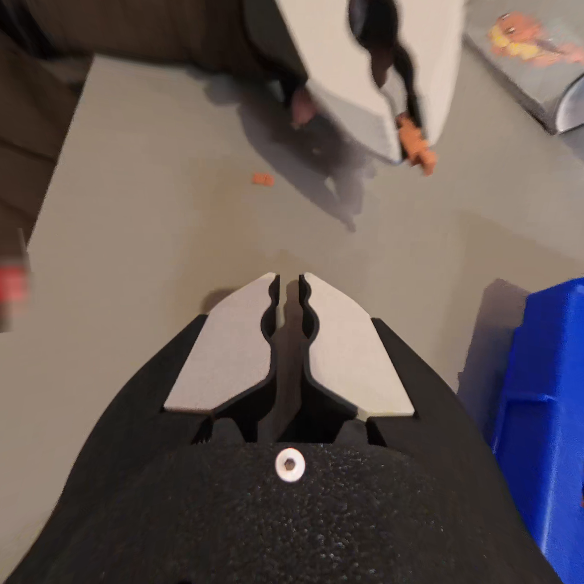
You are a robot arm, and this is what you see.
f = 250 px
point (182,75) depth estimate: 22 cm
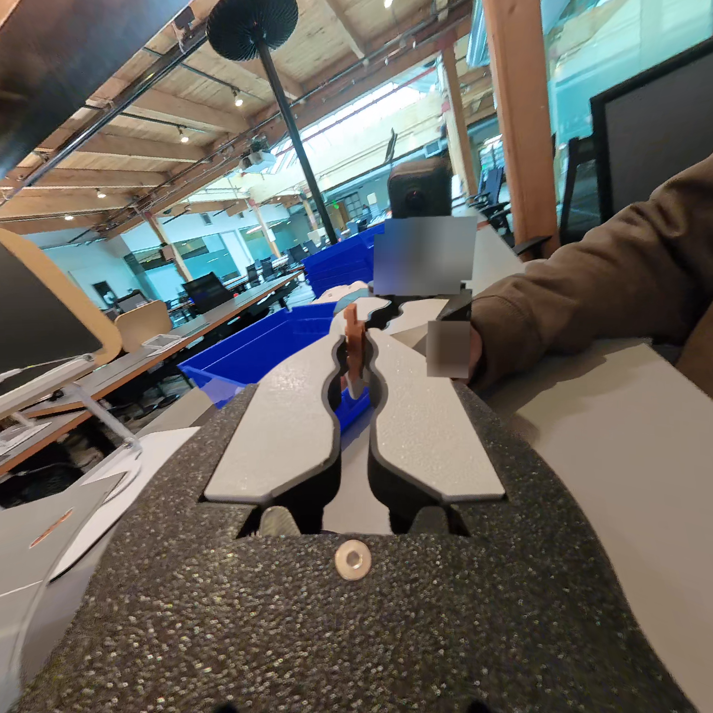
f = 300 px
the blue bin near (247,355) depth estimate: 53 cm
